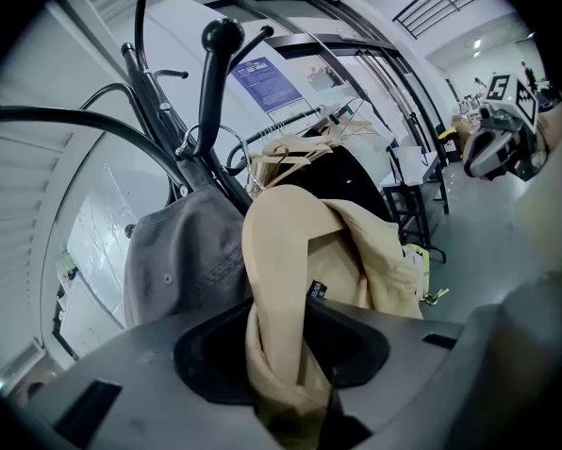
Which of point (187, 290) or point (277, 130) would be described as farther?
point (277, 130)

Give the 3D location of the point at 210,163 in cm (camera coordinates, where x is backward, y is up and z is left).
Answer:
(-13.0, 6.3, 7.1)

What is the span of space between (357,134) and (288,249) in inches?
36.85

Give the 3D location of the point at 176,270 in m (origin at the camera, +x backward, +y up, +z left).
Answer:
(-0.078, -0.029, 0.068)

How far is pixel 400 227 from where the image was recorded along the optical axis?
1400 millimetres

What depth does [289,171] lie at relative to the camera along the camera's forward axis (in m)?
0.592

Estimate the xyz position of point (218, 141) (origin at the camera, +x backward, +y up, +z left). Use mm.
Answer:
(-693, 472, 346)

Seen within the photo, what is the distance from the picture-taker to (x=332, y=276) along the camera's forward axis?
0.416 feet

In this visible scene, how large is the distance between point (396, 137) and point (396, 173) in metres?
0.976

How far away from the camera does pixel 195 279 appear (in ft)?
0.273

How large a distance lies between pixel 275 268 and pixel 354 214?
93mm

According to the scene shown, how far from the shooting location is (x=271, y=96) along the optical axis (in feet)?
2.359

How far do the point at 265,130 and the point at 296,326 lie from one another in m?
0.679

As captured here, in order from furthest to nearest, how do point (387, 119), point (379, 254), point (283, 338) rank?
point (387, 119), point (379, 254), point (283, 338)

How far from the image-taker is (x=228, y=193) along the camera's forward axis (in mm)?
142

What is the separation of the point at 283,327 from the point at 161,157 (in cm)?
17.8

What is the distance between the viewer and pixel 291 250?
8.6cm

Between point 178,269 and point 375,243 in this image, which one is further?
point 375,243

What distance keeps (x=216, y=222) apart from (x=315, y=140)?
55.0 cm

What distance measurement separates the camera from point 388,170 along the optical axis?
3.991 feet

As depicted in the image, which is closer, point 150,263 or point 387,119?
point 150,263

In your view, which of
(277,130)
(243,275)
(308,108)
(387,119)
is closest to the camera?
(243,275)

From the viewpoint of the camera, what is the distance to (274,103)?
731 millimetres
